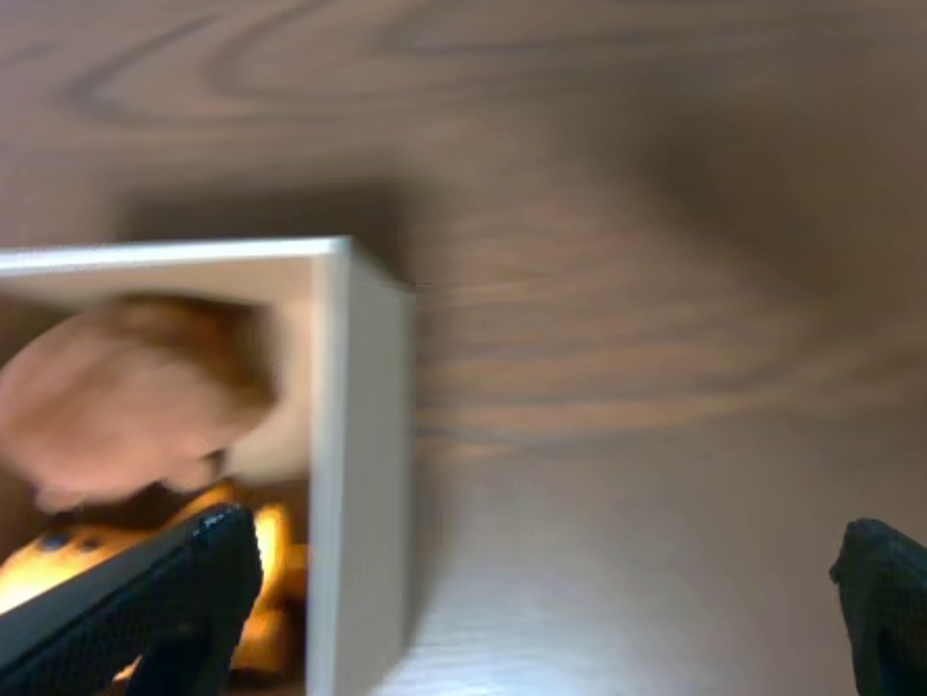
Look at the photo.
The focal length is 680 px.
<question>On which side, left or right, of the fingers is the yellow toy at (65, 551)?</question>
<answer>It's left for the yellow toy at (65, 551).</answer>
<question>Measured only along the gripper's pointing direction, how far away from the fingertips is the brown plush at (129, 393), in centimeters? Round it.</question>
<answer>Looks like 18 centimeters.</answer>
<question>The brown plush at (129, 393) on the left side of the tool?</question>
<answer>yes</answer>
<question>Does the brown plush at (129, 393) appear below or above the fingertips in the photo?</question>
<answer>The brown plush at (129, 393) appears above the fingertips in the photo.</answer>
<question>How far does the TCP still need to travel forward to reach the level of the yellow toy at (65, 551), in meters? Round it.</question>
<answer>0.15 meters.</answer>
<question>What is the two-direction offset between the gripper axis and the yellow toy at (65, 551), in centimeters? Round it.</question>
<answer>To line the gripper up with the yellow toy at (65, 551) in its own frame, it should move 21 centimeters to the left and 14 centimeters down.</answer>
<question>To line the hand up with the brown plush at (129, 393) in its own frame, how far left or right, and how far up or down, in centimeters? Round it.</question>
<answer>You'd move 18 centimeters to the left and 8 centimeters down.</answer>
